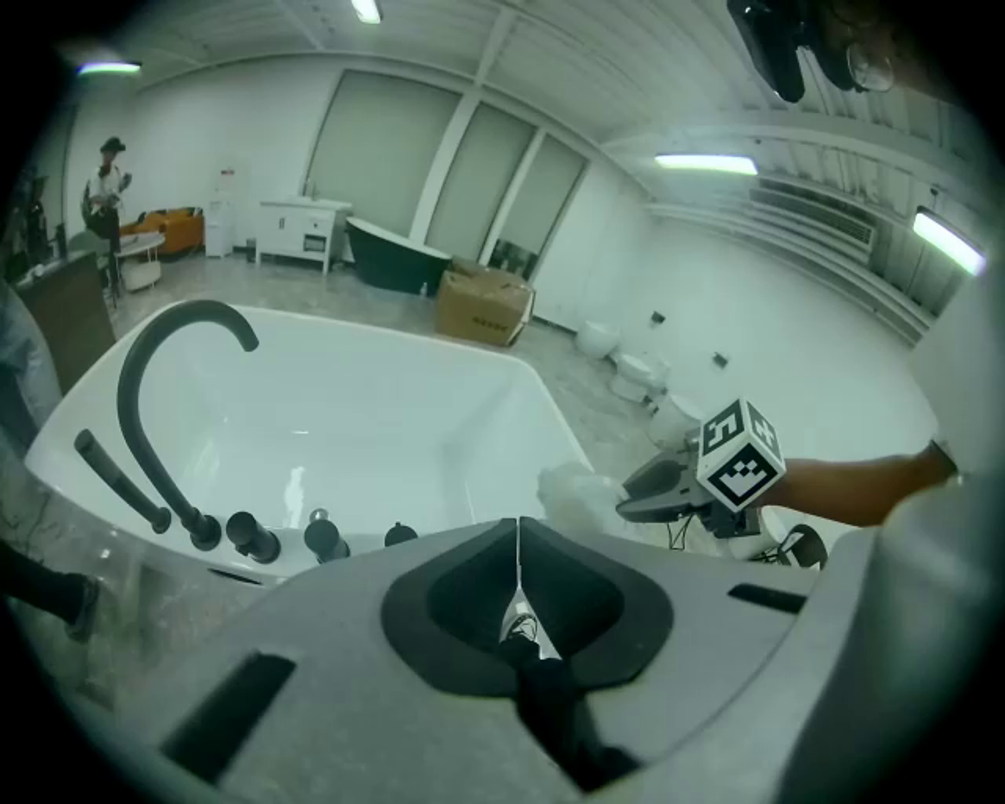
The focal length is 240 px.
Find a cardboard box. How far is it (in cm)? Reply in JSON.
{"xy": [487, 305], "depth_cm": 206.7}
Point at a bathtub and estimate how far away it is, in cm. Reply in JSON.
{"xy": [382, 427], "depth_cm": 88.5}
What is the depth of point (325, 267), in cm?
217.7
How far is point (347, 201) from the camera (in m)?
2.154
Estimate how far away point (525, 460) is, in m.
0.814
